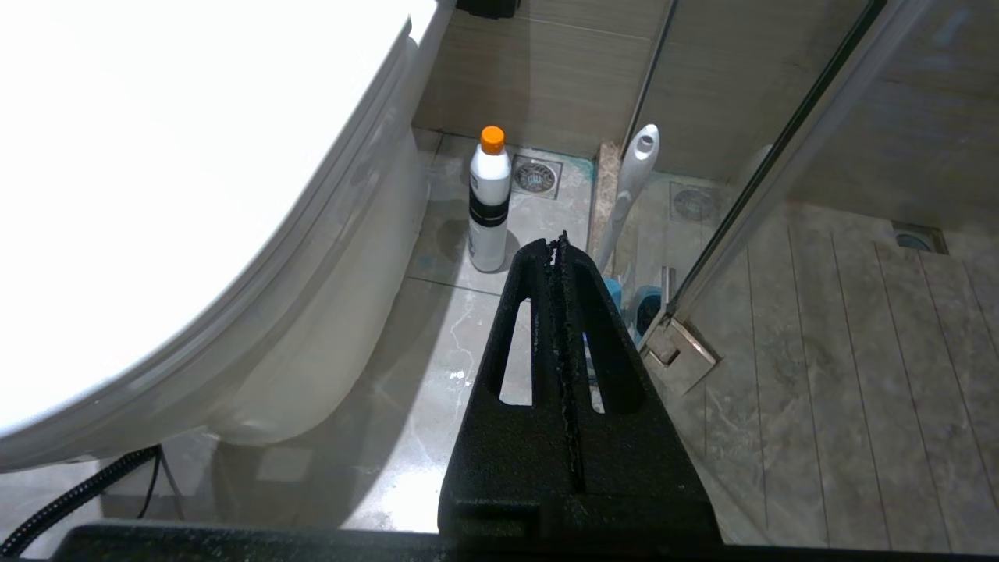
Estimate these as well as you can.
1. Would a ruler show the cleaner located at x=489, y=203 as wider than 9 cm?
no
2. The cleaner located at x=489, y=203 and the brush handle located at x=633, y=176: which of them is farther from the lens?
Farther: the cleaner
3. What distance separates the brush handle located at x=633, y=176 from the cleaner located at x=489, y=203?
Looks like 11.5 in.
